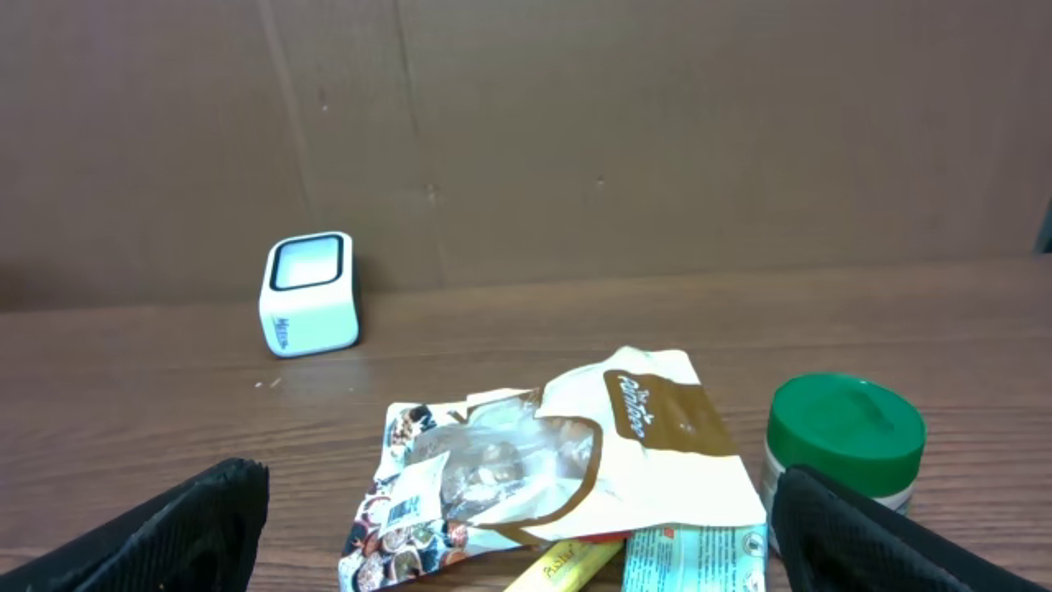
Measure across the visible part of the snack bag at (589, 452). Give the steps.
Actual size ≈ 21.0 cm
Edges: (371, 490), (724, 430)
Apparent size = sqrt((724 - 371)^2 + (490 - 430)^2) = 358 px
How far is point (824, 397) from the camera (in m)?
0.27
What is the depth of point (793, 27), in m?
0.50
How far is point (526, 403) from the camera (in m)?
0.35
